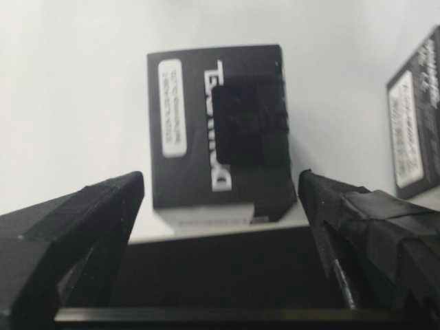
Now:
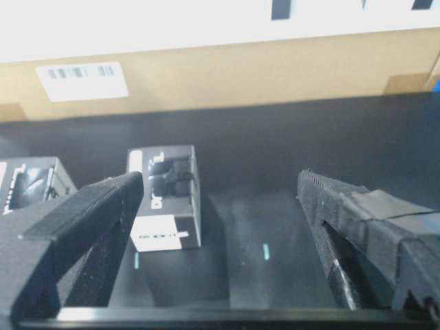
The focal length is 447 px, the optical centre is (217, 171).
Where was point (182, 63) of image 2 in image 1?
hidden
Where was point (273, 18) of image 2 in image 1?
[251, 225]
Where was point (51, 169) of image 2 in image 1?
out of view
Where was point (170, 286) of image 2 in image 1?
out of view
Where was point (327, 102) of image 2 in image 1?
hidden
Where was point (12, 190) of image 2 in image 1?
out of view
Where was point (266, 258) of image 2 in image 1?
out of view
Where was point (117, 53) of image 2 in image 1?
hidden
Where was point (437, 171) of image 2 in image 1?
out of view
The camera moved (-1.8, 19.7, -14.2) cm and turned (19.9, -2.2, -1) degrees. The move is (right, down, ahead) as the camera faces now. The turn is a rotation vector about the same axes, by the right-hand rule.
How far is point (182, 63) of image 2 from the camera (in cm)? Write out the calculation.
In image 1: hidden, so can't triangulate
Depth ≈ 36.8 cm
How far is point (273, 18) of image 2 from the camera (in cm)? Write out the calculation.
In image 1: (251, 225)
Lens distortion: small
With the camera's turn undone = (251, 225) rotated by (-19.9, 2.2, 1) degrees = (271, 398)
Disparity in y = 398 - 18 = 380 px
Pixels from centre = 398 - 171 = 227 px
Depth = (focal length × move down - pixels from centre × move ahead) / disparity = (447 × 19.7 - 227 × (-14.2)) / 380 = (8805.9 - (-3223.4)) / 380 = 12029.3 / 380 = 31.7 cm
